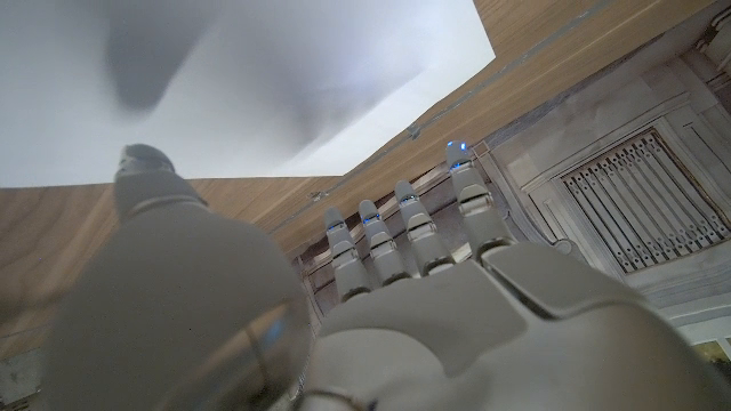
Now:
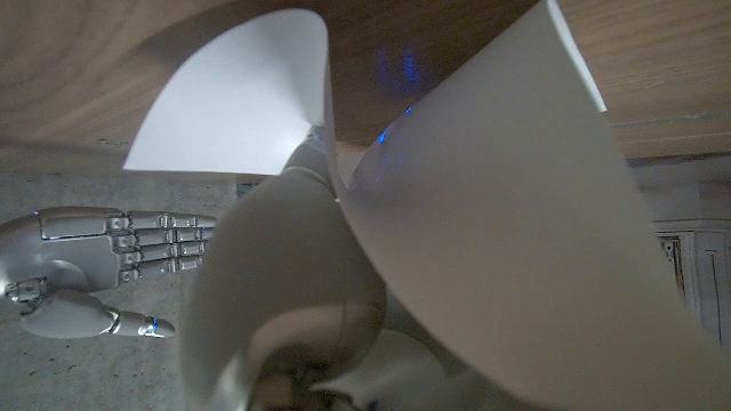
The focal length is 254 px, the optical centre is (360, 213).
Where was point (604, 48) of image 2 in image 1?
out of view
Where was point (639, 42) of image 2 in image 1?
out of view
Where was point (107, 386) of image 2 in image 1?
out of view
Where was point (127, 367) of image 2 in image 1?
out of view
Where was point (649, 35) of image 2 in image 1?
out of view
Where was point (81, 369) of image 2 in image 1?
out of view
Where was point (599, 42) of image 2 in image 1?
out of view
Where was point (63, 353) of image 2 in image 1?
out of view
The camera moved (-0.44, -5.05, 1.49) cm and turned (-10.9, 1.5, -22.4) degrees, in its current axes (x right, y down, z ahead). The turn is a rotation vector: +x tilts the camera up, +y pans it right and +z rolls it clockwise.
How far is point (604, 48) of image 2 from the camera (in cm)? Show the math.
Match in image 1: out of view, so can't triangulate
Depth by eye ≈ 10.8 cm
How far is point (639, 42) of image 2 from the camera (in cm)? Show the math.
Match in image 1: out of view, so can't triangulate
Depth by eye ≈ 10.5 cm
